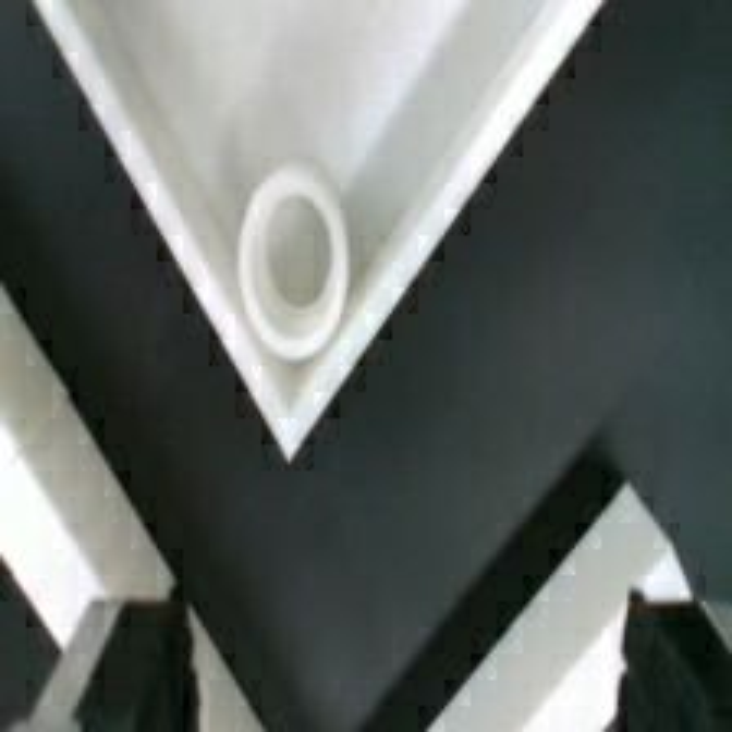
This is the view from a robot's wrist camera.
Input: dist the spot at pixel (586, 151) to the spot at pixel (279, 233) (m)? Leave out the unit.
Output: 0.11
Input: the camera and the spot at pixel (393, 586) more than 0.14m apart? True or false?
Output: True
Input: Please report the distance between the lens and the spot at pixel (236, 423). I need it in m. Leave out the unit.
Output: 0.19
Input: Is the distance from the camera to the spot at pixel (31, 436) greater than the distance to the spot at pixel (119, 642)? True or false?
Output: True
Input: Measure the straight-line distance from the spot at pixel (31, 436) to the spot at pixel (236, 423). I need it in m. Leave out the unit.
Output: 0.06
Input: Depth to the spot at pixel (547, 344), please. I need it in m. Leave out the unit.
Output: 0.19
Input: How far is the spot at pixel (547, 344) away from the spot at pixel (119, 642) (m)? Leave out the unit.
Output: 0.16
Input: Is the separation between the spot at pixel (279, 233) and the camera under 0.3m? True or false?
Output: True
